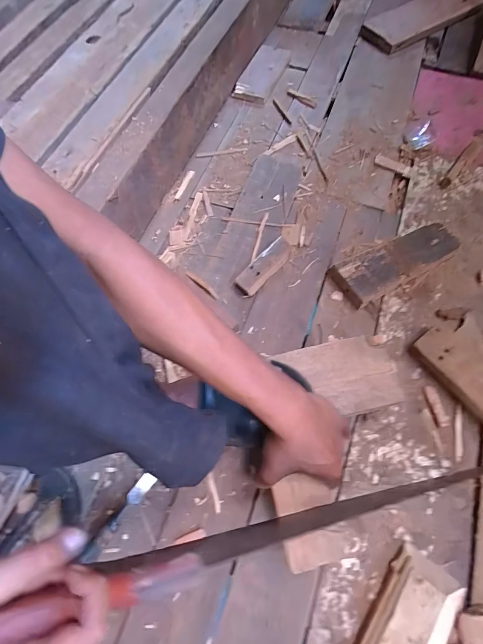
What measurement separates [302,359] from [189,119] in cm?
53.0

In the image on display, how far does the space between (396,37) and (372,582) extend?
47.22 inches

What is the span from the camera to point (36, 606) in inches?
8.65

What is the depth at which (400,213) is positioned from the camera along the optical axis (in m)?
0.653

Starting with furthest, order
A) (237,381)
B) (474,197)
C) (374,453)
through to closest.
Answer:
(474,197) > (374,453) > (237,381)

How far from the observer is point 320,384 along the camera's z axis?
18.38 inches

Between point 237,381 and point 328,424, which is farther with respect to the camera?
point 328,424

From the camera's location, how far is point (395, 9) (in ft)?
2.896

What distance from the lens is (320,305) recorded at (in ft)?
1.882

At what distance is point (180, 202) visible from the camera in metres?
0.679

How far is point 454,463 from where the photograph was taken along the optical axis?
463mm

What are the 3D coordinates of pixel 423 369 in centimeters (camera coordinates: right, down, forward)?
(28.7, 7.4, 51.3)

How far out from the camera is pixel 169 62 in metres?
0.656

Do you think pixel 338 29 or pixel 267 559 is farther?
pixel 338 29

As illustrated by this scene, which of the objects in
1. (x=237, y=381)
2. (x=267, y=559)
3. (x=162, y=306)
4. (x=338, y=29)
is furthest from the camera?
(x=338, y=29)

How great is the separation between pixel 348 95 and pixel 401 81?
0.448 feet

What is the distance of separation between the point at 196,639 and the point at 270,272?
519 mm

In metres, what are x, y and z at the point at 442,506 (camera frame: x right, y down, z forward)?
(0.274, 0.252, 0.445)

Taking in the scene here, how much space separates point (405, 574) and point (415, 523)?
0.209 feet

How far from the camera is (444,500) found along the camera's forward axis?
44.7cm

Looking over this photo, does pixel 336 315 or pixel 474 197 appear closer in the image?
pixel 336 315

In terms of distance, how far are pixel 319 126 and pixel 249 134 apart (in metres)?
0.160

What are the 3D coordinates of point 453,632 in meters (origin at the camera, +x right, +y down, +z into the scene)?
(0.253, 0.370, 0.389)
